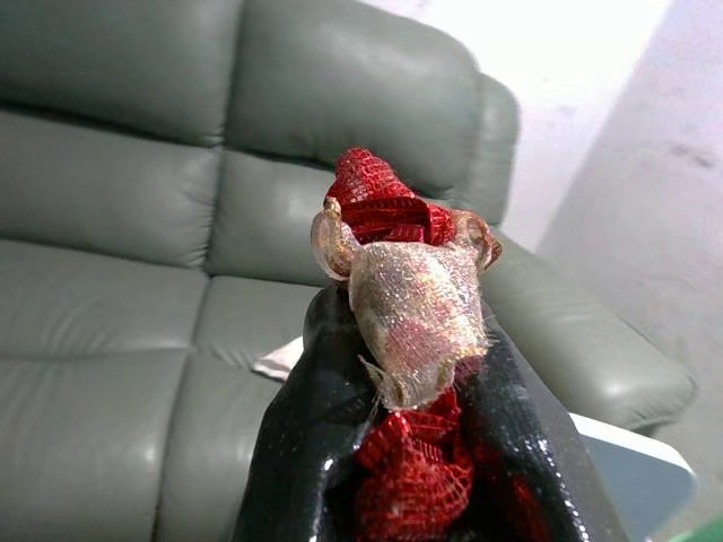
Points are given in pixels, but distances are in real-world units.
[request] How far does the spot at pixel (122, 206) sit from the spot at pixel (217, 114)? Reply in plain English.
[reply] The vector from the spot at pixel (217, 114) to the spot at pixel (122, 206) has a length of 9.6 in.
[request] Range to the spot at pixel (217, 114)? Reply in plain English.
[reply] The distance from the camera to the spot at pixel (217, 114) is 34.1 in.
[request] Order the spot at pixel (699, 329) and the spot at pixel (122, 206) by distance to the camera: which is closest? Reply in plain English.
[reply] Of the spot at pixel (699, 329) and the spot at pixel (122, 206), the lower depth value goes to the spot at pixel (122, 206).
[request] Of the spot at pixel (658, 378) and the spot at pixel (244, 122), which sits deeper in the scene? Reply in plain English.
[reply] Of the spot at pixel (658, 378) and the spot at pixel (244, 122), the one farther from the camera is the spot at pixel (244, 122).
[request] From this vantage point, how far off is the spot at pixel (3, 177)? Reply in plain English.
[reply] The spot at pixel (3, 177) lies at roughly 31.6 in from the camera.
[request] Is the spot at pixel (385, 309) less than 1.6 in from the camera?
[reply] no
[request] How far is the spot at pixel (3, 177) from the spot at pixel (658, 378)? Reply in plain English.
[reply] The estimated distance from the spot at pixel (658, 378) to the spot at pixel (3, 177) is 46.4 in.
